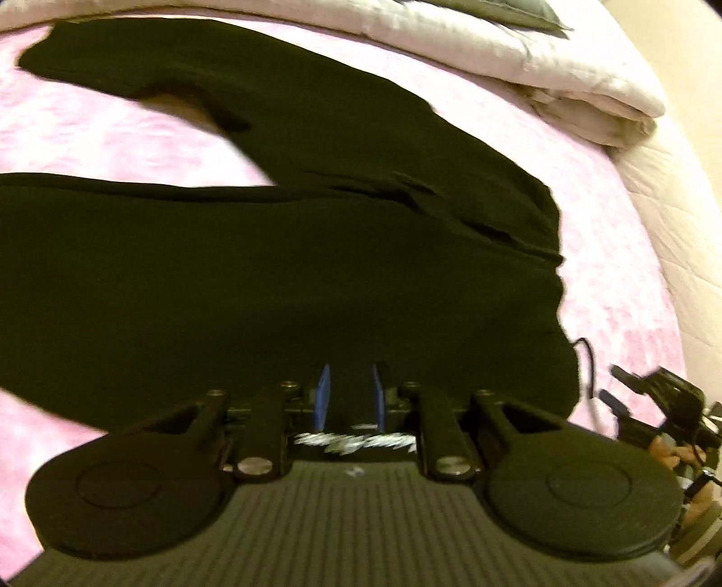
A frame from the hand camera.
camera depth of pixel [453, 282]: 31.1 centimeters.
measured depth of the pink blanket near [609, 271]: 46.8 centimeters.
camera proximity pixel [601, 483] vs pixel [224, 245]: Pixel [601, 483].
pixel [444, 461]/pixel [138, 93] farther from lens: Pixel [138, 93].
point-to-point distance the pink blanket near [609, 271]–pixel [224, 245]: 59.0 centimeters.
pixel [431, 259] distance from viewpoint: 31.0 centimeters.
